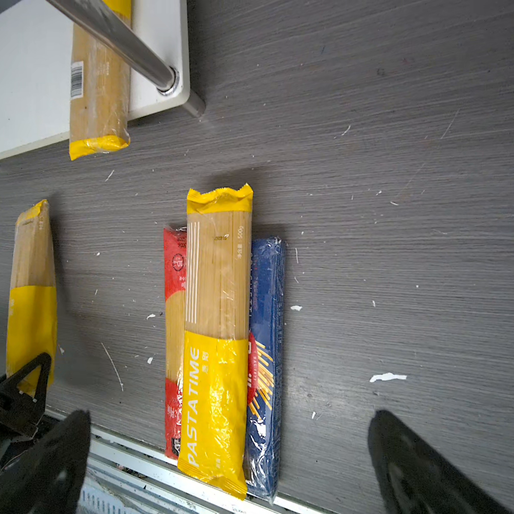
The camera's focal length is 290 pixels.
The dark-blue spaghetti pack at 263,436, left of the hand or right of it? Right.
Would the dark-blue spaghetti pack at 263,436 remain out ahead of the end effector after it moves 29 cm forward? No.
